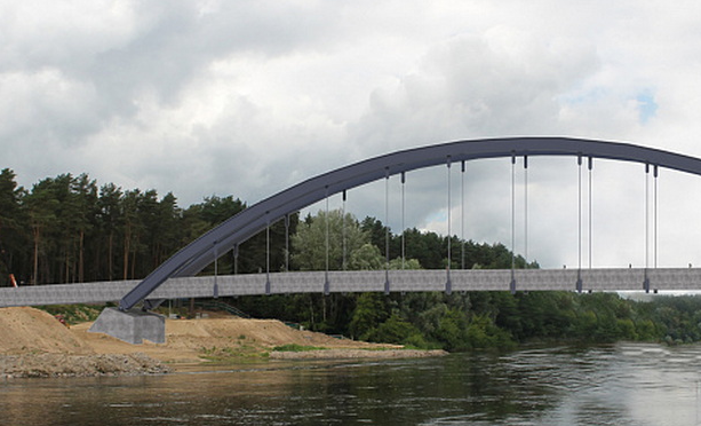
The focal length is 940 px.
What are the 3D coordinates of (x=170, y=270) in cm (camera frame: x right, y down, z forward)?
(-1349, 436, 7084)

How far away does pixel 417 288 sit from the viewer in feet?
224

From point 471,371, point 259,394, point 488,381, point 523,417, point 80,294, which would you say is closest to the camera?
point 523,417

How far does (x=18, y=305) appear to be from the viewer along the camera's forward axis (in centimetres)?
7139

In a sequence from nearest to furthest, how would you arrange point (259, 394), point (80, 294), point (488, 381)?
point (259, 394)
point (488, 381)
point (80, 294)

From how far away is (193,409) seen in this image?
32489mm

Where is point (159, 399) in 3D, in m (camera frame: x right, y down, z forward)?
(-7.49, 7.30, 36.79)

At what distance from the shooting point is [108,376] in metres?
51.9

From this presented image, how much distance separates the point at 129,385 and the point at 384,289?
83.6 ft

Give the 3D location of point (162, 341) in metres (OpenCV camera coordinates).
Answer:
(-14.62, 10.05, 73.26)

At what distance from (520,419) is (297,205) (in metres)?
41.6

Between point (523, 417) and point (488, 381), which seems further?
point (488, 381)

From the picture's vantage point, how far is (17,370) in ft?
169

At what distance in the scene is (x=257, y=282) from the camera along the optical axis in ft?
229

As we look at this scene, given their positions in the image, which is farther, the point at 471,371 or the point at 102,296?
the point at 102,296

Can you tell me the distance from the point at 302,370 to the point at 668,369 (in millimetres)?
23566

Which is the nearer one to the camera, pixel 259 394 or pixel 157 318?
pixel 259 394

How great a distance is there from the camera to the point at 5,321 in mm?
64842

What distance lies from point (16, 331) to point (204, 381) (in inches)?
886

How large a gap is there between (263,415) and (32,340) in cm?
3725

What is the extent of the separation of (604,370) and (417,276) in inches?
587

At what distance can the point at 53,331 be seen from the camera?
217 feet

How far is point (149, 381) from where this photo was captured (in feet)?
155
